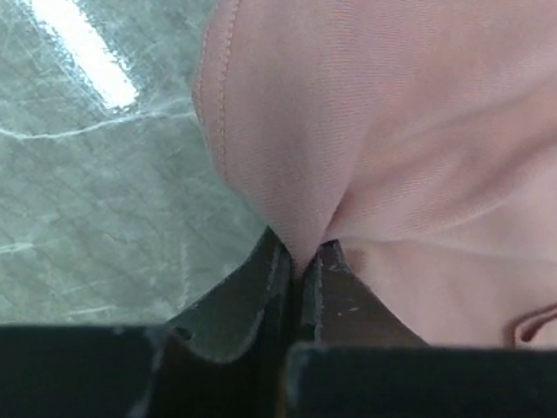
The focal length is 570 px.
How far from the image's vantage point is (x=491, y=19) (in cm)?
16.0

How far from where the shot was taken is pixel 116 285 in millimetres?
215

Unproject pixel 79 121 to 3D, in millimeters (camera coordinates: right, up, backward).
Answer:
(-66, 29, -193)

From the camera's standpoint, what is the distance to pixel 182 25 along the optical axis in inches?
7.21

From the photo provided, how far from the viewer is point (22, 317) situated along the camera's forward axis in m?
0.218

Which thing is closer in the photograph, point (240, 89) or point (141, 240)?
point (240, 89)

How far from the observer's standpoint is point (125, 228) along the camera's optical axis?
208mm

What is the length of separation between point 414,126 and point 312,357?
13.6 cm

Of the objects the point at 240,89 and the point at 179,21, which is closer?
the point at 240,89

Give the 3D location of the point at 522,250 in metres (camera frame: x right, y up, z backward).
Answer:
(0.083, -0.014, -0.188)

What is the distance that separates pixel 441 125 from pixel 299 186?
0.050m

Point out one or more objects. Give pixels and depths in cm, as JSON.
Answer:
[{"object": "pink cloth", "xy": [492, 103], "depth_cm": 16.5}]

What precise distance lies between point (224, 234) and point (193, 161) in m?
0.029

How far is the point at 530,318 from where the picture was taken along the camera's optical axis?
0.660 ft

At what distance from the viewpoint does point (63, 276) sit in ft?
0.699

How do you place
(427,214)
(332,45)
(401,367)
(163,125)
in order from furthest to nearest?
(163,125), (427,214), (332,45), (401,367)

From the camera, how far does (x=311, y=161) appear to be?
0.145 metres

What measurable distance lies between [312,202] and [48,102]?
100 millimetres
